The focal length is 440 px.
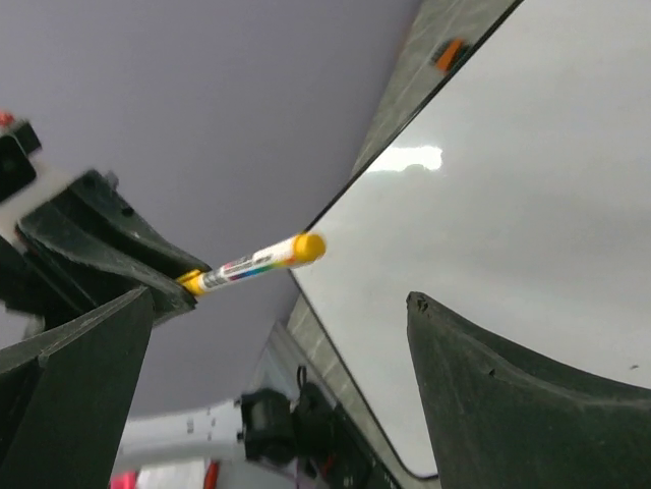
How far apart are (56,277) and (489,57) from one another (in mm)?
352

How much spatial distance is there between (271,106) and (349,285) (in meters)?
0.418

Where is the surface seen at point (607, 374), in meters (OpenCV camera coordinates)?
(0.206, 0.095, 0.336)

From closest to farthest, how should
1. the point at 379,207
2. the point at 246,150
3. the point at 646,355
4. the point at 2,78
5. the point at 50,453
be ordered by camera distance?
the point at 50,453
the point at 646,355
the point at 379,207
the point at 2,78
the point at 246,150

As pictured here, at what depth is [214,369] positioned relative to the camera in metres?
0.884

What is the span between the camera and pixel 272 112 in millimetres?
774

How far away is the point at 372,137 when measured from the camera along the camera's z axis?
0.805 meters

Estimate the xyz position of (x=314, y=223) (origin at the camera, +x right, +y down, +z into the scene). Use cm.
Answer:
(-1.4, -2.4, 51.4)

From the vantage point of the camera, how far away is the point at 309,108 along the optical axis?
0.801 metres

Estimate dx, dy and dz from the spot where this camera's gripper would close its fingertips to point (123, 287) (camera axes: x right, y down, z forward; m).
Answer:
(-0.103, 0.007, 0.104)

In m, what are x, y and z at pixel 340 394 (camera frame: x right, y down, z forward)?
(0.021, 0.227, 0.671)

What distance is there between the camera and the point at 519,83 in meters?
0.339

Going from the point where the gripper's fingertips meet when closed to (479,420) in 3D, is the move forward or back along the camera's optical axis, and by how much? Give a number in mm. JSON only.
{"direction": "back", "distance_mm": 59}

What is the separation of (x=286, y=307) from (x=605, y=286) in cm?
65.6

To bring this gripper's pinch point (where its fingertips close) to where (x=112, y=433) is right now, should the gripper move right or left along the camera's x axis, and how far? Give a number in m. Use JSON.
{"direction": "left", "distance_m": 0.039}

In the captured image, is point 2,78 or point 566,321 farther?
point 2,78

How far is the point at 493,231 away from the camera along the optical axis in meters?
0.372

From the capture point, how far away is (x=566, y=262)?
0.339 meters

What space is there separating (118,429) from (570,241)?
32.9 centimetres

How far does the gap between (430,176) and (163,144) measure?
1.604 ft

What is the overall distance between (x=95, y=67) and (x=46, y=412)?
699 mm

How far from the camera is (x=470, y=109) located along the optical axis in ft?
1.205

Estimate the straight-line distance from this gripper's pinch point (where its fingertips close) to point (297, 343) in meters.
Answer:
0.692

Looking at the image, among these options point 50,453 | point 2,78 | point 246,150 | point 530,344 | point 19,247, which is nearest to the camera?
point 50,453

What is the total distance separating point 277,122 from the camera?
0.783m

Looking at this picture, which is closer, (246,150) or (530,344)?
(530,344)

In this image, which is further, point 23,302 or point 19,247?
point 23,302
